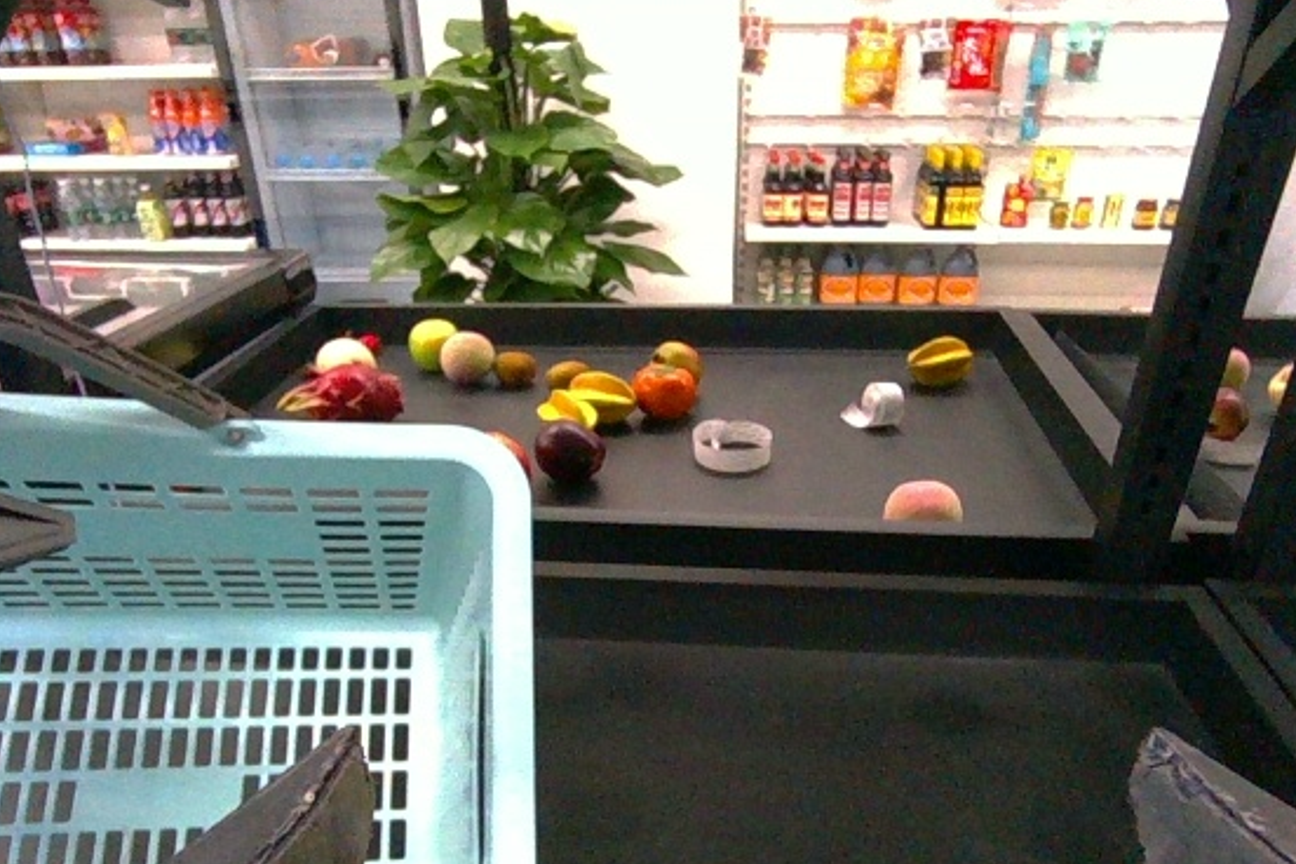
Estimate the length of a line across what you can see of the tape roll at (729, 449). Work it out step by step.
True size ≈ 9.7 cm
Edges: (691, 447), (771, 447)
Size in pixels = 771 − 691 = 80 px
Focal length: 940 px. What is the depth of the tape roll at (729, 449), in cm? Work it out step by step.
Depth = focal length × true size ÷ size in pixels = 940 × 9.7 ÷ 80 = 114.0 cm
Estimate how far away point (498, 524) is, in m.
0.407
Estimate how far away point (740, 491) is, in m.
1.073
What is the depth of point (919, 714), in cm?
74.4
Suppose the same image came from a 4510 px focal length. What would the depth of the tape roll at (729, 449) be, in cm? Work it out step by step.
Depth = focal length × true size ÷ size in pixels = 4510 × 9.7 ÷ 80 = 546.8 cm
